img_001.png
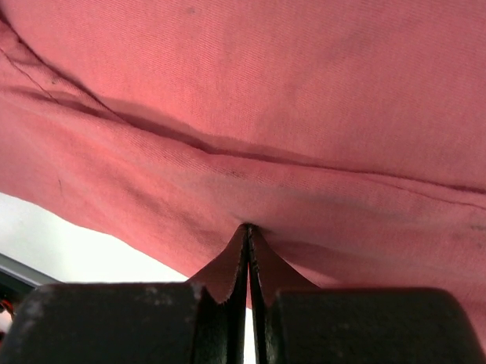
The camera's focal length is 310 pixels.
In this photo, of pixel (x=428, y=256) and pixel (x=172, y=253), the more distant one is pixel (x=172, y=253).
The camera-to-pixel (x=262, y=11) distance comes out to 0.097 m.
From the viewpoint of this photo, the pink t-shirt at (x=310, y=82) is 0.102 m away.
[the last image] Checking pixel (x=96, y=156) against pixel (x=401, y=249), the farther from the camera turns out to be pixel (x=96, y=156).
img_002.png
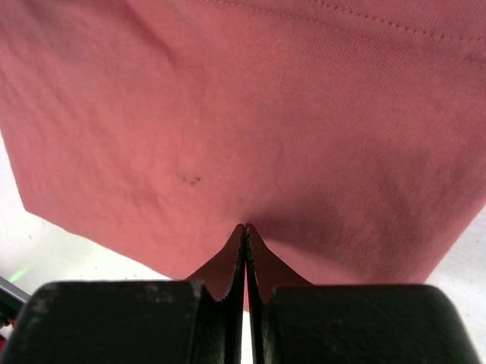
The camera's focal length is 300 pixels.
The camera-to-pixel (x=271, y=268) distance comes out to 0.090 m.
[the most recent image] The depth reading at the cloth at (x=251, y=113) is 0.120 m.
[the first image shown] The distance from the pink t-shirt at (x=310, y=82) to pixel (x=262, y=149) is 0.032 m.
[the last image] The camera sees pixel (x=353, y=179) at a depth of 0.116 m.
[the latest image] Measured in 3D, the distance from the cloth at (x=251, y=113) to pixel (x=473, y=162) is 0.079 m.
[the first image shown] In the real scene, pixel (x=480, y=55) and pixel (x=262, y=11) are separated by 0.063 m, point to point.
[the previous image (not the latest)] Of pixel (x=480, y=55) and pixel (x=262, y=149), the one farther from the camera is pixel (x=262, y=149).
